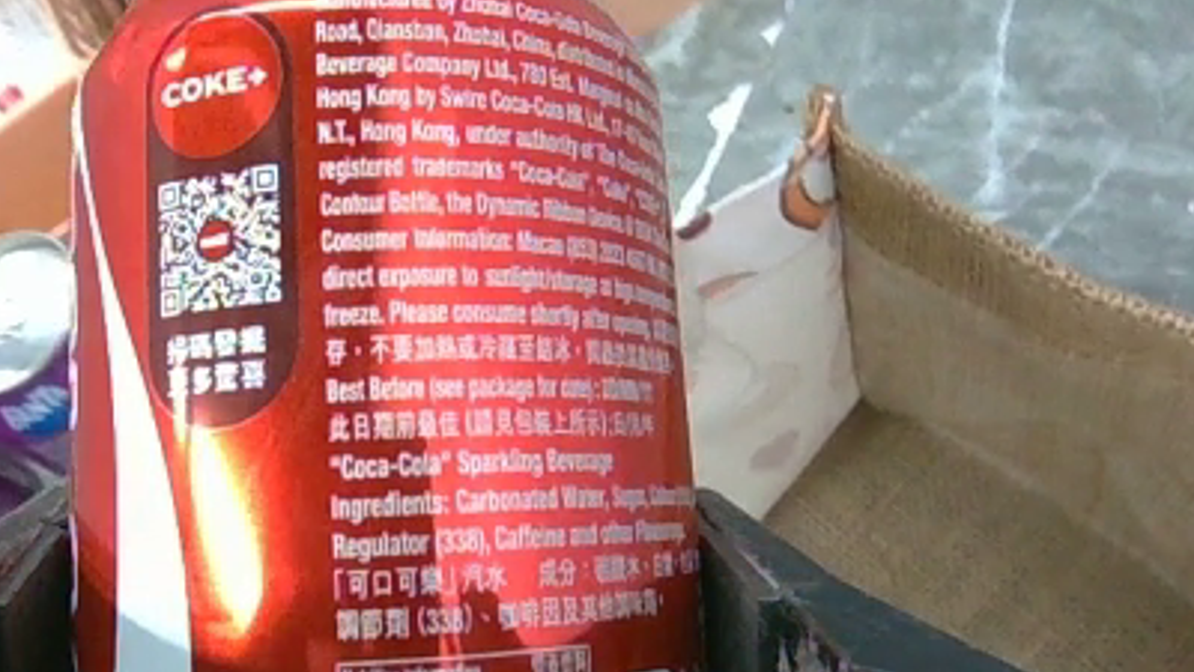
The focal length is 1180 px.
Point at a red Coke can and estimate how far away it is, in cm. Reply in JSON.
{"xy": [377, 494], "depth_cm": 9.4}
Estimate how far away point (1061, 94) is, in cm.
38.0
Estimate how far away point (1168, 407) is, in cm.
22.0
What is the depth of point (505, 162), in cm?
10.3
